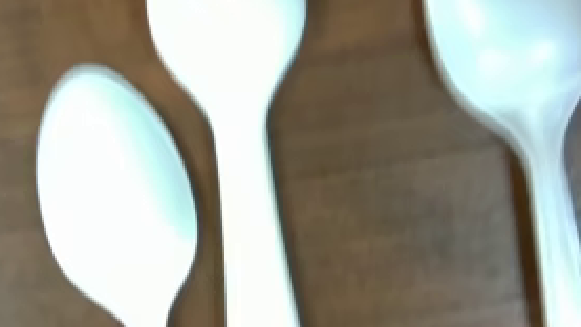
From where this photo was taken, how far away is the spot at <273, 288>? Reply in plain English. The spot at <273, 288> lies at roughly 17.4cm from the camera.
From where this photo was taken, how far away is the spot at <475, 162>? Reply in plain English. The spot at <475, 162> lies at roughly 17.3cm from the camera.
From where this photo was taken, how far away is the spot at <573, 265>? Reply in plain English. The spot at <573, 265> lies at roughly 18.5cm from the camera.
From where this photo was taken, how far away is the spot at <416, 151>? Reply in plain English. The spot at <416, 151> lies at roughly 17.0cm from the camera.
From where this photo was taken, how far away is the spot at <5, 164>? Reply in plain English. The spot at <5, 164> lies at roughly 15.7cm from the camera.
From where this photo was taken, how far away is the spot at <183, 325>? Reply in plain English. The spot at <183, 325> lies at roughly 17.8cm from the camera.
